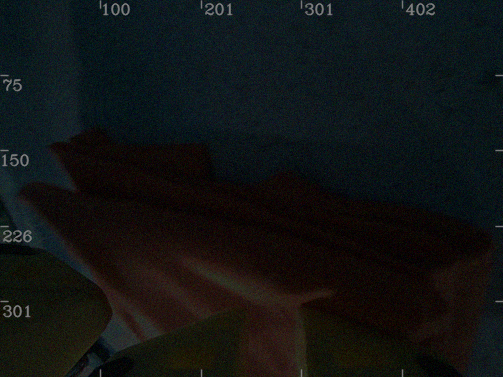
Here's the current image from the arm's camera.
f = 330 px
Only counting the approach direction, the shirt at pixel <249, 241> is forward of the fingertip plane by 1.5 cm.
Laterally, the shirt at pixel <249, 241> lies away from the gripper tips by 0.7 cm left.
